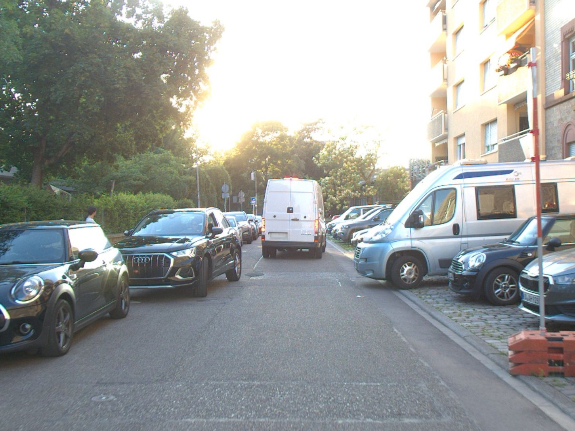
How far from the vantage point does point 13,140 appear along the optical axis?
21.5 metres

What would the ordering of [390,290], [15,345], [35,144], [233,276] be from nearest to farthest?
[15,345] < [390,290] < [233,276] < [35,144]

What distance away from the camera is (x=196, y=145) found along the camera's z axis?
7920 cm

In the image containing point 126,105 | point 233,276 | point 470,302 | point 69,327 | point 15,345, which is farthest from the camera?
point 126,105

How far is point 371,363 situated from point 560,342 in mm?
1791

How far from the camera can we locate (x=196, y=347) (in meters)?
7.14

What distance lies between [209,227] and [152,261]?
7.78 feet

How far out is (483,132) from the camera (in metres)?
30.3

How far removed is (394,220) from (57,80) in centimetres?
1256

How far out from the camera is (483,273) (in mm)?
10302

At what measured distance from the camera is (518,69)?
24335 millimetres

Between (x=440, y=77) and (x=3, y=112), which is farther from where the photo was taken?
(x=440, y=77)

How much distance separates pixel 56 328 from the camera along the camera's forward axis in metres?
6.80

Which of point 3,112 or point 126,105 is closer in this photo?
point 126,105

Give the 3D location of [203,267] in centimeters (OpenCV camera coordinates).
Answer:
(-150, 90, 1153)

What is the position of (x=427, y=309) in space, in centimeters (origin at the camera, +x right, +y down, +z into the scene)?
(221, 142, 1005)

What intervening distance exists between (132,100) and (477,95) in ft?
58.1

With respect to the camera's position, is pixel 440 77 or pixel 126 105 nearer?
pixel 126 105

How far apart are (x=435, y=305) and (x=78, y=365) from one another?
597cm

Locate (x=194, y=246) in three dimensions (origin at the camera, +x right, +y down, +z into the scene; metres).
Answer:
(-1.64, 0.53, 11.35)

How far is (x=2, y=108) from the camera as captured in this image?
23839 mm

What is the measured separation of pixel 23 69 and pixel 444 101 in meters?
28.4

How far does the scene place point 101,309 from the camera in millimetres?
8575
